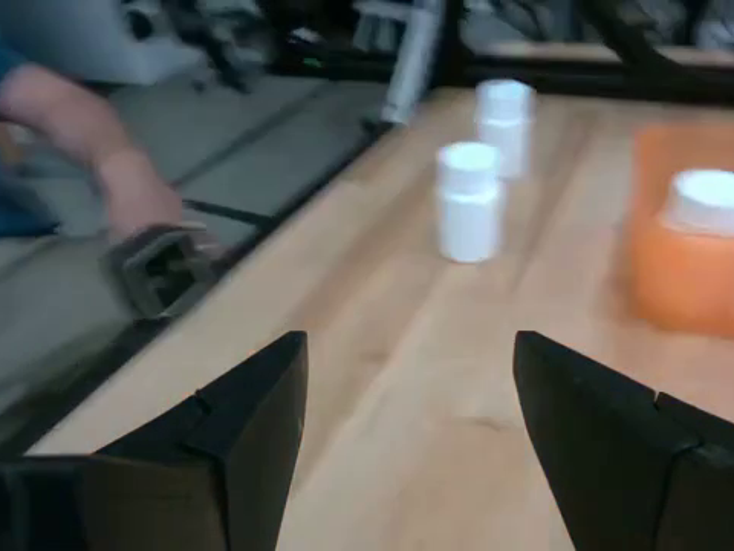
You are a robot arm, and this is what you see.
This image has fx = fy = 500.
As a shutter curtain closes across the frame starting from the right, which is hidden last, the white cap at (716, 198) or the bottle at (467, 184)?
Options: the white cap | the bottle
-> the bottle
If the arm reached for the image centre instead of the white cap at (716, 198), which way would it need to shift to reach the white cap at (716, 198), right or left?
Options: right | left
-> right
